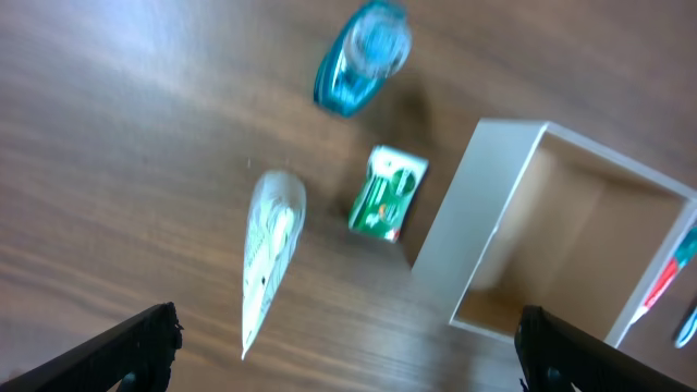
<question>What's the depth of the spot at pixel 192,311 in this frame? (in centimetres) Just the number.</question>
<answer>38.4</answer>
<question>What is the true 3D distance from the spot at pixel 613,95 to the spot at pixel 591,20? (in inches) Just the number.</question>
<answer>3.4</answer>
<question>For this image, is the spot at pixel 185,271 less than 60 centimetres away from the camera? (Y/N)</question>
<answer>Y</answer>
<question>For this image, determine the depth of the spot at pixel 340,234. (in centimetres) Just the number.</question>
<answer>38.6</answer>
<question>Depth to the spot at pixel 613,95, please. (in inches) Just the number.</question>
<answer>15.4</answer>
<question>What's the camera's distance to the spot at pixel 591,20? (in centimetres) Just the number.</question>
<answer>36.7</answer>
